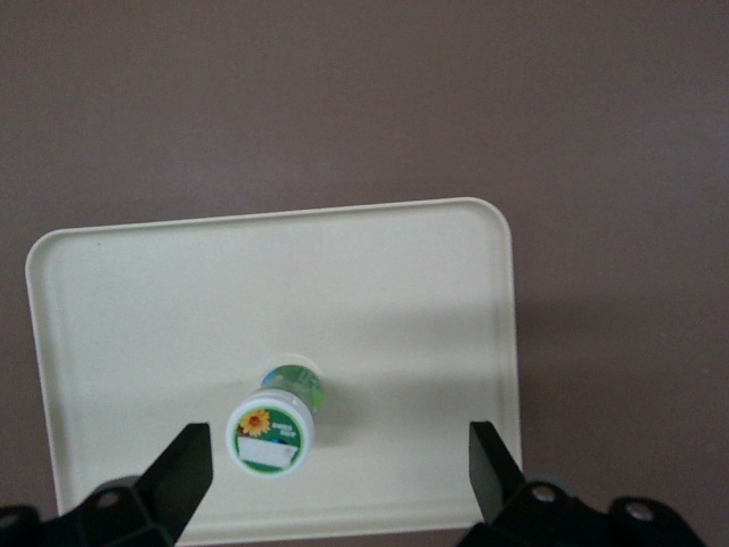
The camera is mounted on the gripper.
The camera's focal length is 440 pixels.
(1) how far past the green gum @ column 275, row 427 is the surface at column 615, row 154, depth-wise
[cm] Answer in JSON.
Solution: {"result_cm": 6.9}
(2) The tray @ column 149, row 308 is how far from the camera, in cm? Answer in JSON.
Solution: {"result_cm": 35.3}
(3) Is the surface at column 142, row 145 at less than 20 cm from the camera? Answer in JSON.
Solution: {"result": false}
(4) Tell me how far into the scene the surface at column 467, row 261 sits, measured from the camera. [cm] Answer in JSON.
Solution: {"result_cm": 34.9}
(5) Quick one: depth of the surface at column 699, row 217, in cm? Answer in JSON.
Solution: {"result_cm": 34.9}
